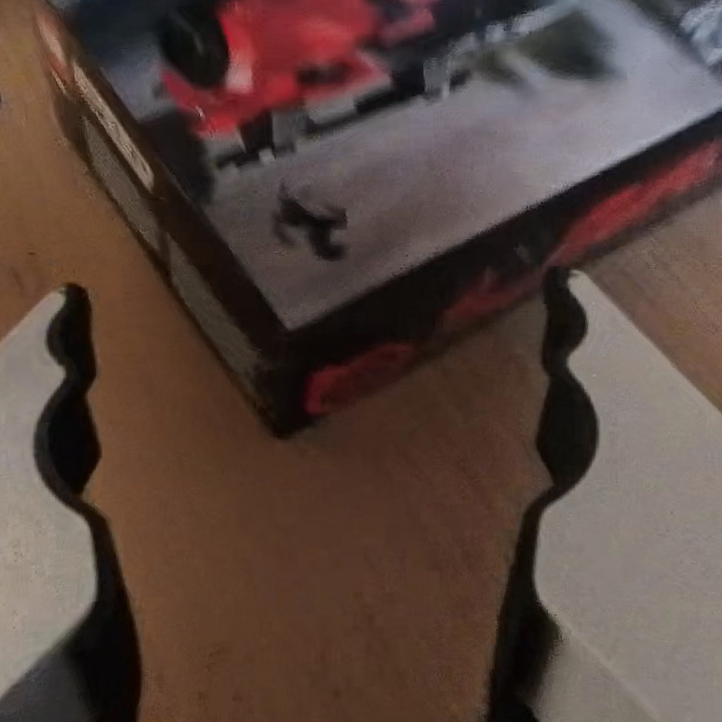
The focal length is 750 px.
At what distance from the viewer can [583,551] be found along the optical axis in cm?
7.9

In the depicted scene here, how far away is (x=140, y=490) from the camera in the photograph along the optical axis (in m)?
0.190

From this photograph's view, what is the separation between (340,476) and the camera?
19.9cm

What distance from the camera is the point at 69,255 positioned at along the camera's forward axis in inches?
8.80

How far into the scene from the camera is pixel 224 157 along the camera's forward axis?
0.566 ft

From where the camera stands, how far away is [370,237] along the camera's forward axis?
166 millimetres

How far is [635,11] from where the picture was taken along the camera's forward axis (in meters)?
0.216

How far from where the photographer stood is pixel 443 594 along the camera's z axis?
18.7 centimetres

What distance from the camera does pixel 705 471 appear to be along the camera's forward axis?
9.0 cm
